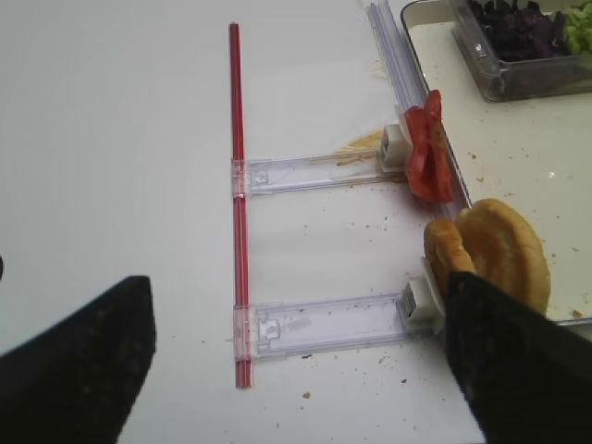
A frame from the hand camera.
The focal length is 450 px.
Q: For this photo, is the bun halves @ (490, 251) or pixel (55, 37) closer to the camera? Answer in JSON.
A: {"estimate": "bun halves @ (490, 251)"}
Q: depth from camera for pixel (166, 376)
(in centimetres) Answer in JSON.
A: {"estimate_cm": 31.8}
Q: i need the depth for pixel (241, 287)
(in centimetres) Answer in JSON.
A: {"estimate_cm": 35.1}
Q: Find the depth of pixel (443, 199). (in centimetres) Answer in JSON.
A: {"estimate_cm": 34.2}
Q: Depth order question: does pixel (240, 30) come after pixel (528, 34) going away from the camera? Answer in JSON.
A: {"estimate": true}
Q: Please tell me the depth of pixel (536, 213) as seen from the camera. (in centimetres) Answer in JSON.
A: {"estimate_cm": 37.3}
